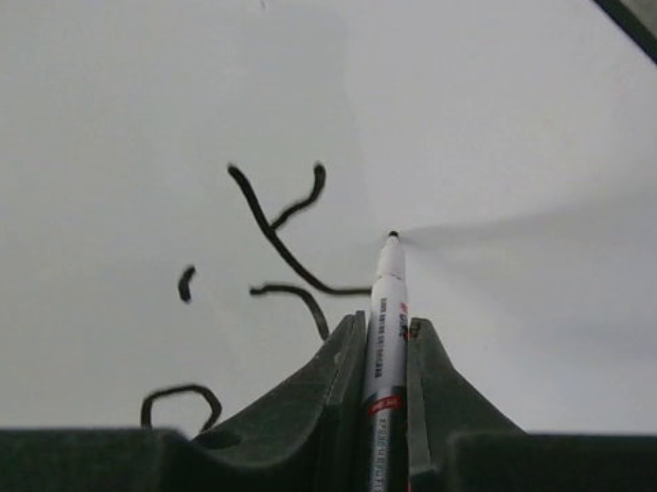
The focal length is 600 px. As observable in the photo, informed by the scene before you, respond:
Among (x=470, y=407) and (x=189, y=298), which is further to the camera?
(x=189, y=298)

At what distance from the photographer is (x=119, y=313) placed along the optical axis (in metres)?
0.191

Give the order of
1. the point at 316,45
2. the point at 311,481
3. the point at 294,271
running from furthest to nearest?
1. the point at 294,271
2. the point at 316,45
3. the point at 311,481

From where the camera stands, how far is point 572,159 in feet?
0.581

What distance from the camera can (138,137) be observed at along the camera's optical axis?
0.567 ft

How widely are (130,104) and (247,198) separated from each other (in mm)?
39

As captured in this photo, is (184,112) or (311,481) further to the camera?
(184,112)

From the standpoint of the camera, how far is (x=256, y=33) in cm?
16.3

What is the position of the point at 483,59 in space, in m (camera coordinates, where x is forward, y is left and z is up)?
(0.166, -0.044, 0.053)

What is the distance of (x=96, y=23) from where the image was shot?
0.163m

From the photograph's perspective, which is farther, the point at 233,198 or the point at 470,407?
the point at 233,198

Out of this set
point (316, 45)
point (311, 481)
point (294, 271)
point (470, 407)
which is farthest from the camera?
point (294, 271)

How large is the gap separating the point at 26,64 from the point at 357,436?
0.131 m

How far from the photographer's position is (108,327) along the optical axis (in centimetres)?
19.3

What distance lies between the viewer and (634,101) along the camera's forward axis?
17.1 centimetres

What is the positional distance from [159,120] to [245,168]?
26 millimetres

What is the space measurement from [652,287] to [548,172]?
62 millimetres

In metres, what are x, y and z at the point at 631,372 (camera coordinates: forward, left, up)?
(0.208, -0.113, -0.048)

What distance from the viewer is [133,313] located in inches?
7.54

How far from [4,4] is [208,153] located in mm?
60

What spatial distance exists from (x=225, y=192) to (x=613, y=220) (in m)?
0.124

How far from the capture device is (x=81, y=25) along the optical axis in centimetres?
16.3

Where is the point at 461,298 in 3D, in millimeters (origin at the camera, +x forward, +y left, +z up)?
(193, -45, -18)
